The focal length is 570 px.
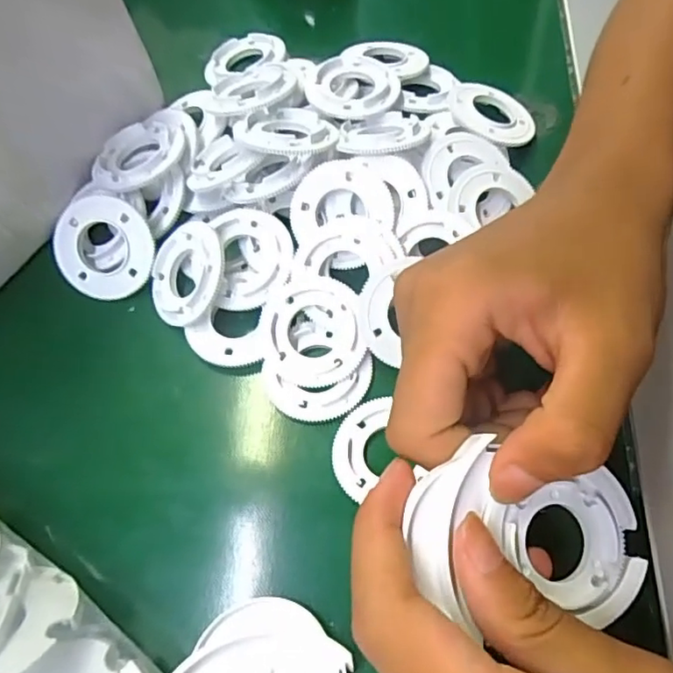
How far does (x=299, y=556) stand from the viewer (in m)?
0.205

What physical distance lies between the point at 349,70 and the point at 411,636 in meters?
0.253

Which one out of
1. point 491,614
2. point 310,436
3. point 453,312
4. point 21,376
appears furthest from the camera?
point 21,376

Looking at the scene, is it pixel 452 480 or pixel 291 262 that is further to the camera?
pixel 291 262

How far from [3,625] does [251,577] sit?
7.4 centimetres

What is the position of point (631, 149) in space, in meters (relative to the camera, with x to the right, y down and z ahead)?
(0.100, -0.063, 0.190)

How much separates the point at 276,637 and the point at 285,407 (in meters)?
0.082

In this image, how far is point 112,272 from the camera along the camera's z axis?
0.259 meters

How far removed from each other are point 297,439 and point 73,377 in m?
0.100

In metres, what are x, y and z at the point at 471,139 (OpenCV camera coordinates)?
(0.060, -0.087, 0.255)

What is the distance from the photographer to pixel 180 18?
436 millimetres

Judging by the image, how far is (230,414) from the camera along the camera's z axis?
0.233 meters

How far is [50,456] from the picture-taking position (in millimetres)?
234

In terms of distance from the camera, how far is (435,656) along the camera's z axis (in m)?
0.115

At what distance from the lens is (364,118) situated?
0.266 meters

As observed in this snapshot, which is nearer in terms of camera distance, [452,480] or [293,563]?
[452,480]

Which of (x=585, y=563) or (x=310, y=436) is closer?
(x=585, y=563)

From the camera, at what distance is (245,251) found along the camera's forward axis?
25.7cm

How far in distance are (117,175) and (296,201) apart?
79mm

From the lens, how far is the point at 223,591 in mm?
202

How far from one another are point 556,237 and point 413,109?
0.473 ft

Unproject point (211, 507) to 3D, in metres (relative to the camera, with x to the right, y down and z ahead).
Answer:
(-0.046, 0.065, 0.218)

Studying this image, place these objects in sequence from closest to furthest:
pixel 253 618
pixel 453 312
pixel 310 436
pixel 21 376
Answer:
pixel 453 312, pixel 253 618, pixel 310 436, pixel 21 376
